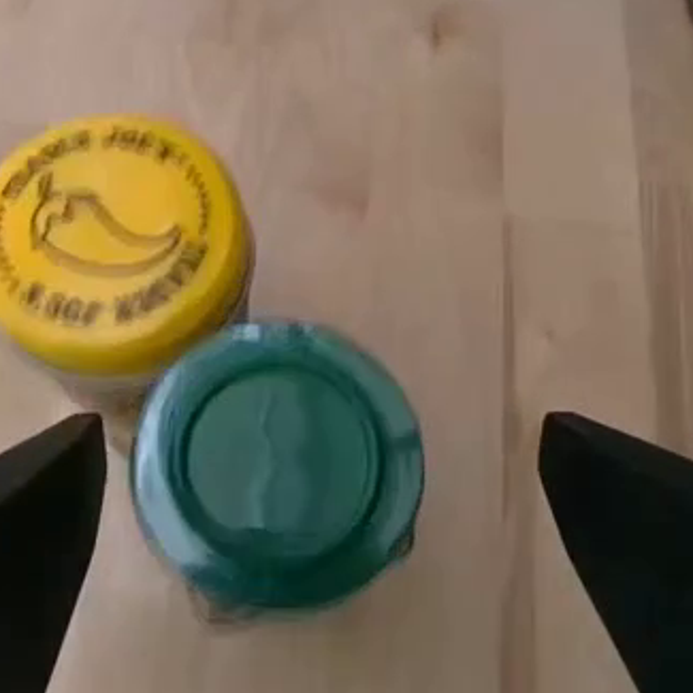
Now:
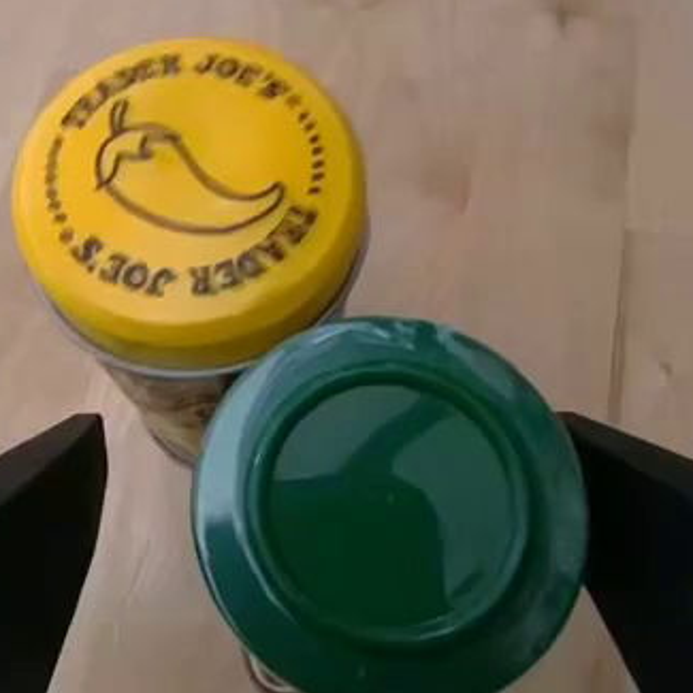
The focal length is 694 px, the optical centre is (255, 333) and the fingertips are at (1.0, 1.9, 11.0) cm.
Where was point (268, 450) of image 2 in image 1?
[184, 433]
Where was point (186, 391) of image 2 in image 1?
[125, 394]
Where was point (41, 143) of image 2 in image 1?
out of view
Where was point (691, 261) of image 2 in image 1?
[562, 240]
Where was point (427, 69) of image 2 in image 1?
[321, 93]
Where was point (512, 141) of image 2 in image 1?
[401, 151]
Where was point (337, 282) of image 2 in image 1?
[232, 297]
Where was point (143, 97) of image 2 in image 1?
[64, 167]
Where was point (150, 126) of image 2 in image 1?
[71, 191]
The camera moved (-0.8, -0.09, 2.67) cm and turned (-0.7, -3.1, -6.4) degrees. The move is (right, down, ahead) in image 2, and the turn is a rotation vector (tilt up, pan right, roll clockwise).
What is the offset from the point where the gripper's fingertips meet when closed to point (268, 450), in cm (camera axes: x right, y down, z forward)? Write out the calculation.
In image 1: (184, 433)
Lens distortion: small
Without the rotation = (184, 433) rotated by (0.7, 3.1, 6.4) degrees = (212, 418)
Shift in x = 212 − 268 = -56 px
Pixels from centre = 212 − 255 = -43 px
Depth = (focal length × move right − pixels from centre × move ahead) / shift = (694 × (-0.8) − (-43) × 2.67) / (-56) = (-555.2 − (-114.81)) / (-56) = -440.39 / (-56) = 7.9 cm
Right of the camera = (x − centre x) × depth / focal length = (268 − 255) × 7.9 / 694 = 0.1 cm
Down from the camera = (y − centre y) × depth / focal length = (450 − 333) × 7.9 / 694 = 1.3 cm
From the fingertips = (right, down, depth) − fingertips = (0.1, 1.3, 7.9) − (1.0, 1.9, 11.0) = (-0.9, -0.6, -3.1) cm
Is that point where the fingertips would close? maybe
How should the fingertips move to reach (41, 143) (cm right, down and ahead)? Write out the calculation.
In image 1: out of view, so can't triangulate
Depth by eye ≈ 9.4 cm
Right of the camera = (x − centre x) × depth / focal length = (41 − 255) × 9.4 / 694 = -2.9 cm
Down from the camera = (y − centre y) × depth / focal length = (143 − 333) × 9.4 / 694 = -2.6 cm
From the fingertips = (right, down, depth) − fingertips = (-2.9, -2.6, 9.4) − (1.0, 1.9, 11.0) = (-3.9, -4.5, -1.6) cm
Is that point where the fingertips would close? no
